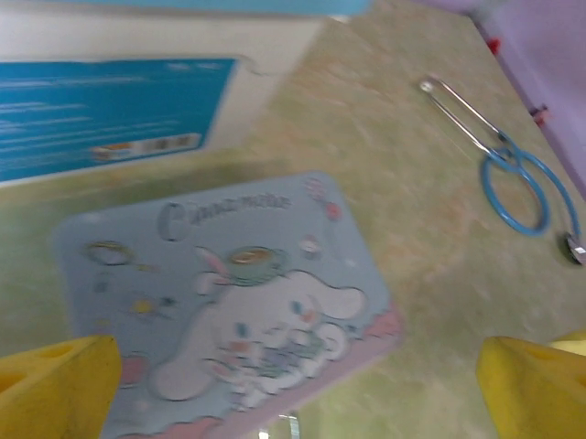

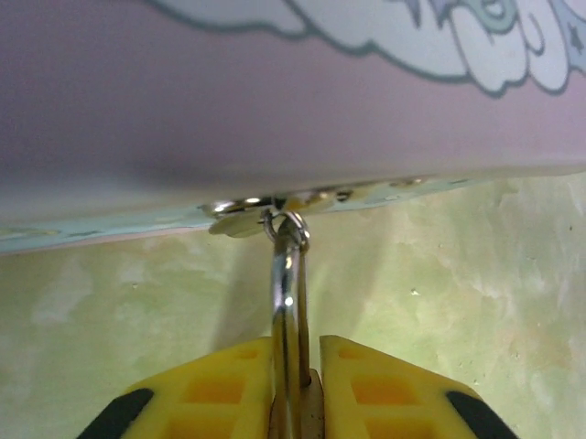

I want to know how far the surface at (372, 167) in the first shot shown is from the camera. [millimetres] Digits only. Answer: 393
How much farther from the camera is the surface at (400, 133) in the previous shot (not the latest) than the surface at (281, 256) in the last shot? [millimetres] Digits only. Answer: 372
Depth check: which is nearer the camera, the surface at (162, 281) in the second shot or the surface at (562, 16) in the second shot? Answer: surface at (562, 16) in the second shot
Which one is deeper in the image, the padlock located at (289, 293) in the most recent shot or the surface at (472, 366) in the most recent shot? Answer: surface at (472, 366) in the most recent shot
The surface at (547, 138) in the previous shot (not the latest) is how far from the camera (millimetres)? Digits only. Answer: 658
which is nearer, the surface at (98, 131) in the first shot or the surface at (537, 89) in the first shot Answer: surface at (98, 131) in the first shot
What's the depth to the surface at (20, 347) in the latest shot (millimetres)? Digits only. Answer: 72
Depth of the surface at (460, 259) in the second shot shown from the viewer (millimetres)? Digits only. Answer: 161
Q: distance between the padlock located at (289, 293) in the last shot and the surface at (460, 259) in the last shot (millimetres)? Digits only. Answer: 119
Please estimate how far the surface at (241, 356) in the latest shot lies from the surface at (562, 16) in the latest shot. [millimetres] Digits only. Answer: 88
